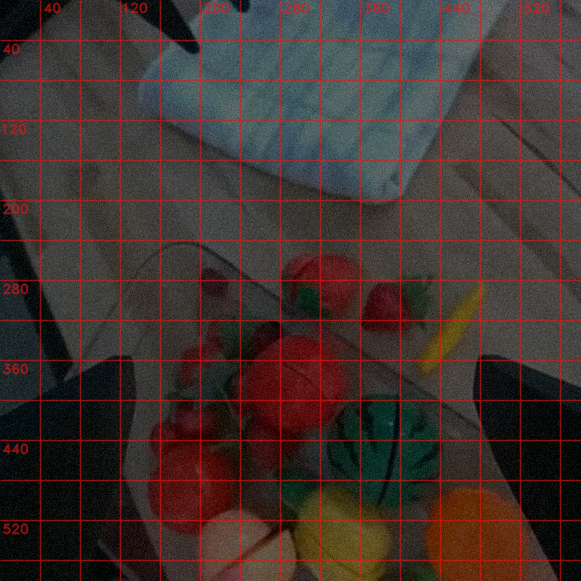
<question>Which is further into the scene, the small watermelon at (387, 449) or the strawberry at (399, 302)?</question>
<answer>The more distant is the strawberry.</answer>
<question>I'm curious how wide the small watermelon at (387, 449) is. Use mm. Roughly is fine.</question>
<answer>57 mm, roughly.</answer>
